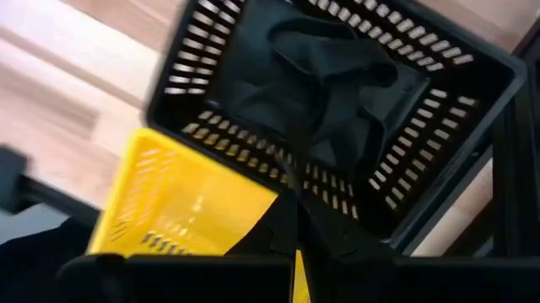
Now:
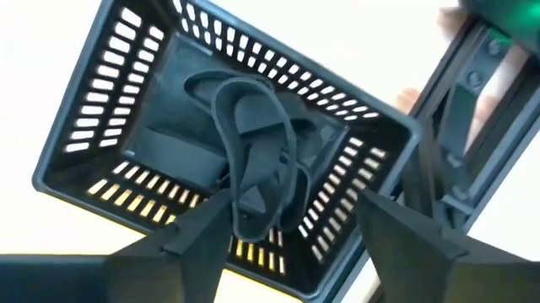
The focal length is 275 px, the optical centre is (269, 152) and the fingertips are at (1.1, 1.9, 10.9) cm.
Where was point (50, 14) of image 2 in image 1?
out of view
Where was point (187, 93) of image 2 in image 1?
[269, 42]
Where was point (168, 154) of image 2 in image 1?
[250, 103]
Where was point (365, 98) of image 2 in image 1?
[462, 36]
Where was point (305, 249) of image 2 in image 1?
[378, 200]
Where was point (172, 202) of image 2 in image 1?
[251, 146]
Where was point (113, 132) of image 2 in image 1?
[201, 81]
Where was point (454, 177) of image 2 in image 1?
out of view
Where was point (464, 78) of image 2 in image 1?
out of view
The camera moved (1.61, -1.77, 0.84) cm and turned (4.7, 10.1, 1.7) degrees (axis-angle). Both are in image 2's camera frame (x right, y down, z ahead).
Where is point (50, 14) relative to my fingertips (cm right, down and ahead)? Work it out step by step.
In image 1: out of view, so can't triangulate
Estimated depth ≈ 15.9 cm
Right of the camera ≈ -12.8 cm
Down from the camera ≈ -8.1 cm
From the fingertips = (right, down, depth) - fingertips = (-12.8, -8.1, 15.9) - (1.1, 1.9, 10.9) = (-13.9, -10.0, 5.0) cm
Between the fingers? no
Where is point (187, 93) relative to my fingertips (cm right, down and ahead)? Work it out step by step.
In image 1: (269, 42)
Lens distortion: small
With the camera's turn undone = (269, 42) rotated by (-4.7, -10.1, -1.7) degrees = (218, 67)
Parallax in x = 218 - 187 = 31 px
Pixels from centre = 218 - 269 = -51 px
Depth = (focal length · move right - pixels from centre · move ahead) / parallax = (275 · 1.61 - (-51) · 0.84) / 31 = (442.75 - (-42.84)) / 31 = 485.59 / 31 = 15.7 cm
Right of the camera = (x - centre x) · depth / focal length = (187 - 269) · 15.7 / 275 = -4.7 cm
Down from the camera = (y - centre y) · depth / focal length = (93 - 152) · 15.7 / 275 = -3.4 cm
From the fingertips = (right, down, depth) - fingertips = (-4.7, -3.4, 15.7) - (1.1, 1.9, 10.9) = (-5.8, -5.3, 4.8) cm
Between the fingers? no
